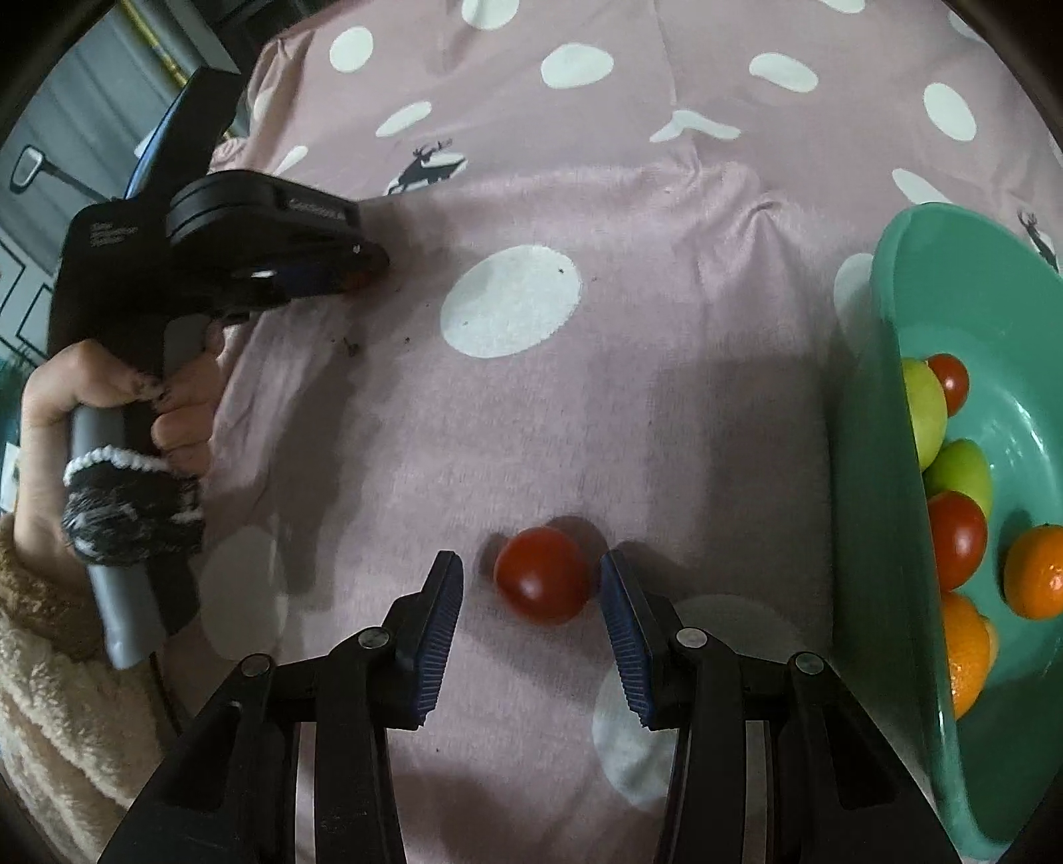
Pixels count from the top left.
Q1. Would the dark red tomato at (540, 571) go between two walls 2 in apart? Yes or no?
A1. yes

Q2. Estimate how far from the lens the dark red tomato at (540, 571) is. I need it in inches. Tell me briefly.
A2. 4.3 in from the camera.

